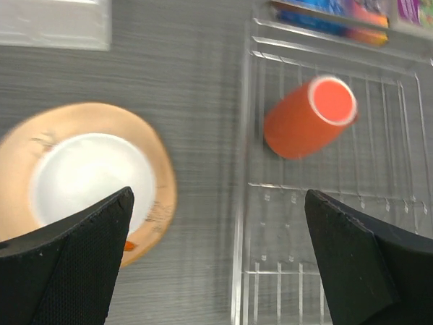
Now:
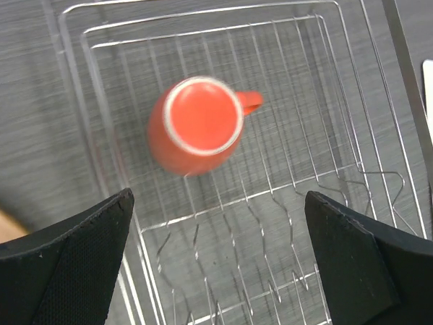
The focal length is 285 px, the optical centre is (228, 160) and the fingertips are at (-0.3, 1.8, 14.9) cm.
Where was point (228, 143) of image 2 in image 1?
[344, 121]
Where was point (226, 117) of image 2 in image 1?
[346, 104]
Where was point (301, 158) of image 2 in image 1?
[363, 181]
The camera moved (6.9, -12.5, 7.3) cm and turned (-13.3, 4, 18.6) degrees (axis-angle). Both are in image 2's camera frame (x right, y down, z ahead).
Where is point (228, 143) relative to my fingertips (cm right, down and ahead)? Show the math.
Same point in image 1: (344, 121)
Lens distortion: small
With the camera's turn undone = (344, 121) rotated by (13.3, -4, -18.6) degrees = (299, 18)
Shift in y = 18 − 143 = -125 px
Pixels from centre = 18 − 160 = -142 px
Depth = (focal length × move down − pixels from centre × move ahead) ÷ shift = (285 × (-12.5) − (-142) × 7.3) ÷ (-125) = (-3562.5 − (-1036.6)) ÷ (-125) = -2525.9 ÷ (-125) = 20.2 cm
Right of the camera = (x − centre x) × depth ÷ focal length = (228 − 228) × 20.2 ÷ 285 = 0.0 cm
Down from the camera = (y − centre y) × depth ÷ focal length = (143 − 160) × 20.2 ÷ 285 = -1.2 cm
From the fingertips = (right, down, depth) − fingertips = (0.0, -1.2, 20.2) − (-0.3, 1.8, 14.9) = (0.3, -3.0, 5.3) cm
Between the fingers? no
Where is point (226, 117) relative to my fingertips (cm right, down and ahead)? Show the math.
Same point in image 1: (346, 104)
Lens distortion: small
With the camera's turn undone = (346, 104) rotated by (13.3, -4, -18.6) degrees = (297, -1)
Shift in y = -1 − 117 = -118 px
Pixels from centre = -1 − 160 = -161 px
Depth = (focal length × move down − pixels from centre × move ahead) ÷ shift = (285 × (-12.5) − (-161) × 7.3) ÷ (-118) = (-3562.5 − (-1175.3)) ÷ (-118) = -2387.2 ÷ (-118) = 20.2 cm
Right of the camera = (x − centre x) × depth ÷ focal length = (226 − 228) × 20.2 ÷ 285 = -0.1 cm
Down from the camera = (y − centre y) × depth ÷ focal length = (117 − 160) × 20.2 ÷ 285 = -3.0 cm
From the fingertips = (right, down, depth) − fingertips = (-0.1, -3.0, 20.2) − (-0.3, 1.8, 14.9) = (0.2, -4.8, 5.3) cm
Between the fingers? no
